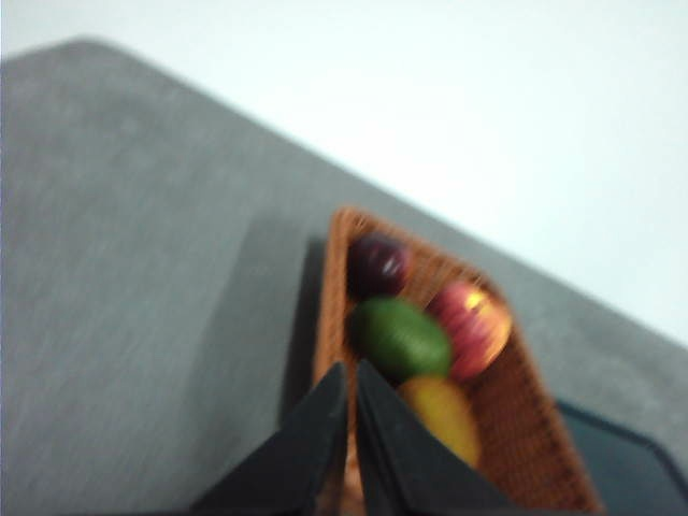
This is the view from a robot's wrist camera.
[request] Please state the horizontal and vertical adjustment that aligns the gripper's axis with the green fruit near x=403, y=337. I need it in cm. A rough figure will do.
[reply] Right: 4 centimetres, down: 10 centimetres.
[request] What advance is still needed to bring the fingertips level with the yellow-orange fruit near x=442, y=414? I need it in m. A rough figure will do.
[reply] 0.14 metres.
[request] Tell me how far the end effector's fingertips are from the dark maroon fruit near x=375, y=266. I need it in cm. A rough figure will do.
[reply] 29 centimetres.
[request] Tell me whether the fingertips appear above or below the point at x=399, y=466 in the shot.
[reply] Above.
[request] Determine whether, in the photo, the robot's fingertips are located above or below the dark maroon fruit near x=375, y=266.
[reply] Below.
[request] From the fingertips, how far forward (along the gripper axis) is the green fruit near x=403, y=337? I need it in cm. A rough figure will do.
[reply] 20 centimetres.
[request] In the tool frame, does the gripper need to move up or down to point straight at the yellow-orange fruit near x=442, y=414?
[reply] Down.
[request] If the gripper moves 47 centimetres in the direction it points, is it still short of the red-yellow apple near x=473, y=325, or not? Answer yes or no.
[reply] No.
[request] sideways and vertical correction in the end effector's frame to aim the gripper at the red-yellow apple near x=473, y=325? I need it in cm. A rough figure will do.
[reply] Right: 9 centimetres, down: 11 centimetres.
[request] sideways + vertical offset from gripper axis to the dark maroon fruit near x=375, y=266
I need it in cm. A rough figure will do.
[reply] Right: 2 centimetres, down: 8 centimetres.
